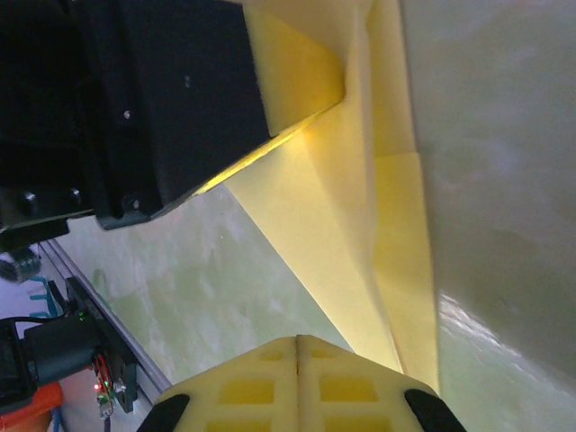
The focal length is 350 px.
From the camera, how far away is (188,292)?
230 mm

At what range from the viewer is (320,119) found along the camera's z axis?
0.130m

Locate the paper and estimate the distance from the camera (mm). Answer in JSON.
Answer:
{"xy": [342, 234], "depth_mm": 132}

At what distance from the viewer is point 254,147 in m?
0.095

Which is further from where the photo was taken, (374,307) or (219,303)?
(219,303)

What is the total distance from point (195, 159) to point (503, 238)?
8.5 cm

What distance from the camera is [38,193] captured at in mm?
87

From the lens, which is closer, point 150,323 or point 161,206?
point 161,206

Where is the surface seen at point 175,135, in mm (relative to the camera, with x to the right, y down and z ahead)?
(-30, -21, 91)

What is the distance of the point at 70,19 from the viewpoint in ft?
0.312

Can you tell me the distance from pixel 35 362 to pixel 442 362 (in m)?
0.384

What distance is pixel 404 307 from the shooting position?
0.118 metres

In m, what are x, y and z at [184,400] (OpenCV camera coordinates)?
(-0.019, 0.033, 0.062)

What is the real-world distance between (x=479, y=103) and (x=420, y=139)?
1.8 cm

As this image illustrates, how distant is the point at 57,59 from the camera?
87 millimetres

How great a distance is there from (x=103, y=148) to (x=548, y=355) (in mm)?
132

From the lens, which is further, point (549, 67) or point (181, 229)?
point (181, 229)

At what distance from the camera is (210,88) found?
0.300 feet
